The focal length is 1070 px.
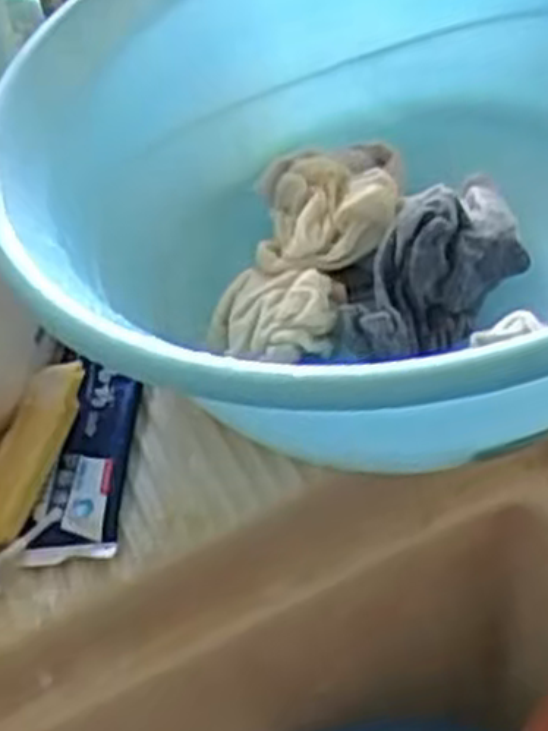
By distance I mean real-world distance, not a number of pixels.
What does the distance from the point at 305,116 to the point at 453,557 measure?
0.863 feet

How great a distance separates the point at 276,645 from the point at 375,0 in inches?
13.64

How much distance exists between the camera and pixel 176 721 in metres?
0.512

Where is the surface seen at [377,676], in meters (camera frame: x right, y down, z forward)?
(0.053, 0.158, 0.558)

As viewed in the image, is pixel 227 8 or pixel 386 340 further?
pixel 227 8

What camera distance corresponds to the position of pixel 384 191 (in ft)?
1.682

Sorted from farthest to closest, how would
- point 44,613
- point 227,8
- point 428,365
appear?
1. point 227,8
2. point 44,613
3. point 428,365

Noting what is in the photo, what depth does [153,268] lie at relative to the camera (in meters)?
0.539

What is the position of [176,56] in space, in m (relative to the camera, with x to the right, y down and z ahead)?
(-0.052, -0.165, 0.568)

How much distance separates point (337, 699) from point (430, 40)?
362mm

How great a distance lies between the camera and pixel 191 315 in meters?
0.554

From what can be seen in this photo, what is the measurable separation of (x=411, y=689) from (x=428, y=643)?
31 millimetres

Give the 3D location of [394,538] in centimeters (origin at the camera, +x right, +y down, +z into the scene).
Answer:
(5.7, 8.0, 50.6)

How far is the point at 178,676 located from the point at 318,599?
7.0 centimetres

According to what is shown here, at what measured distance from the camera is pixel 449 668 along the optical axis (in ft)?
1.868

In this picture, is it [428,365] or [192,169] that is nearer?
[428,365]

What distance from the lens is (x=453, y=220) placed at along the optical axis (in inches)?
18.61

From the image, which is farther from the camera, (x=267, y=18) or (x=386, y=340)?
(x=267, y=18)

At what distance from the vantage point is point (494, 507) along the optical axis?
0.517 metres

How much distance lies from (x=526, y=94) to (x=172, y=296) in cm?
22.7

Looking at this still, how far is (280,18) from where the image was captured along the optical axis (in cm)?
58.1

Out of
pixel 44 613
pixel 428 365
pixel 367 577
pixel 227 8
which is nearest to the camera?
pixel 428 365

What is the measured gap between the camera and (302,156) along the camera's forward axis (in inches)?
21.68
